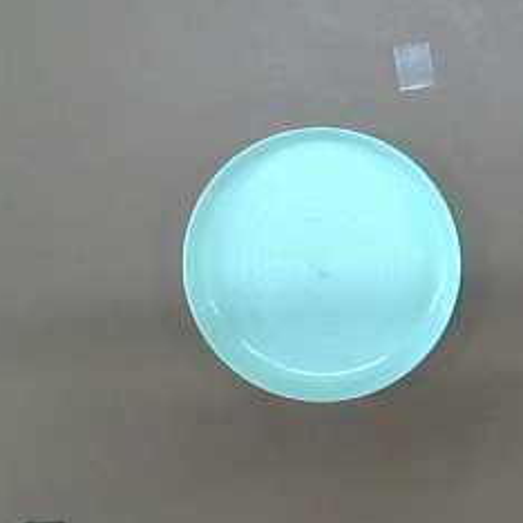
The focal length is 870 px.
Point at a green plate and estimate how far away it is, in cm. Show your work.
Pixel: (322, 242)
Edges: (184, 264), (459, 264)
Apparent span = 459 - 184 = 275 px
True span ~ 18.5 cm
Distance from the camera = focal length * true span / apparent span = 870 * 18.5 / 275 = 58.5 cm
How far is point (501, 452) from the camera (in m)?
0.614
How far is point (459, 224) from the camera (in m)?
0.592
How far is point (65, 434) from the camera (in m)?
0.607
